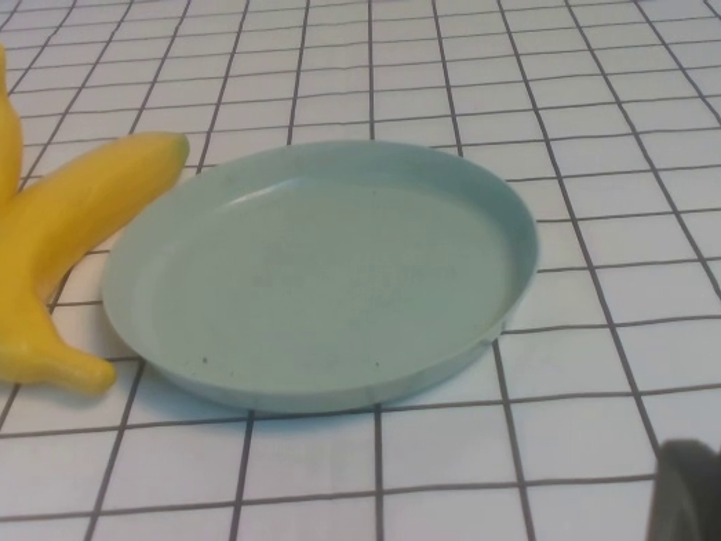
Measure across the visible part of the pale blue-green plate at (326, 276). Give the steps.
True span ≈ 18.1 cm
Opposite edges: (103, 286), (534, 267)
Apparent span = √((534 − 103)² + (286 − 267)²) = 431 px
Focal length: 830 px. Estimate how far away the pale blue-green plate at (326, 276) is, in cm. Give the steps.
Depth = focal length × true span / apparent span = 830 × 18.1 / 431 = 34.9 cm
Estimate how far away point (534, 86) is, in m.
0.517
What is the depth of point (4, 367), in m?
0.313
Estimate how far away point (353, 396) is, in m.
0.299
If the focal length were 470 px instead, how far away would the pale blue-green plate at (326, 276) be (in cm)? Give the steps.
Depth = focal length × true span / apparent span = 470 × 18.1 / 431 = 19.7 cm
